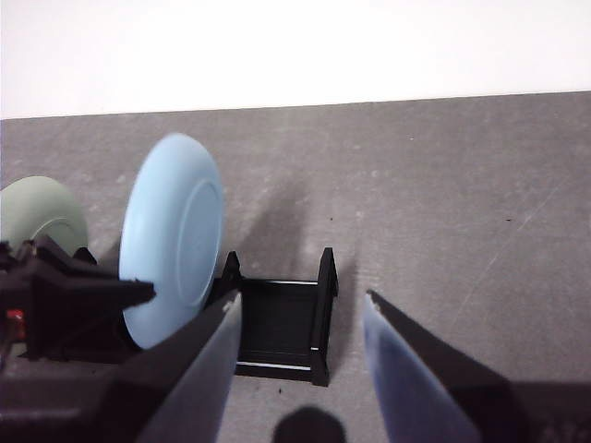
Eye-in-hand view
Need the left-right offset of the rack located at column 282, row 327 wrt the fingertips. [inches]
left: 0.9
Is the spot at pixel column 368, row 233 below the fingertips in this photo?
no
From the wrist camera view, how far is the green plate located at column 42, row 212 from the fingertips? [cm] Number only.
38.4
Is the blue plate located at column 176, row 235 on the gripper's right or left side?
left
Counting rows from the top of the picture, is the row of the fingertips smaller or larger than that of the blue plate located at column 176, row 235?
larger
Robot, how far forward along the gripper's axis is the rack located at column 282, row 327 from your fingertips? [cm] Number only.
27.7
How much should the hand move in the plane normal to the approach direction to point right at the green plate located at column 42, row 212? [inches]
left: 10.2, then down: 2.8
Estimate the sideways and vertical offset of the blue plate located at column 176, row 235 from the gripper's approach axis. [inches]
left: 4.0, then down: 2.4
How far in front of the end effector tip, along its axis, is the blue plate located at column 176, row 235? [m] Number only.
0.192
